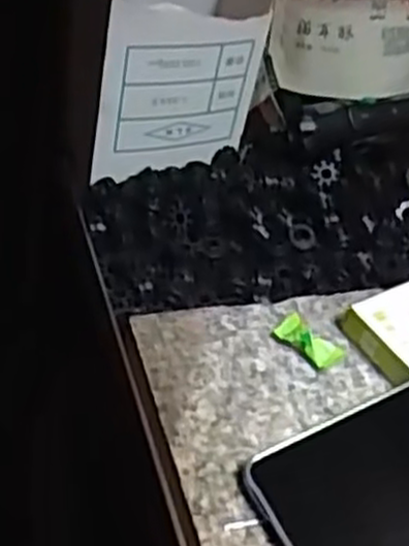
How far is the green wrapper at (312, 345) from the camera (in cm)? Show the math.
Opposite edges: (280, 321), (336, 364)
Real span ≈ 3.8 cm
Apparent span = √((336 − 280)² + (364 − 321)²) = 71 px
Focal length ≈ 810 px
Distance = focal length × real span ÷ apparent span = 810 × 3.8 ÷ 71 = 43.4 cm
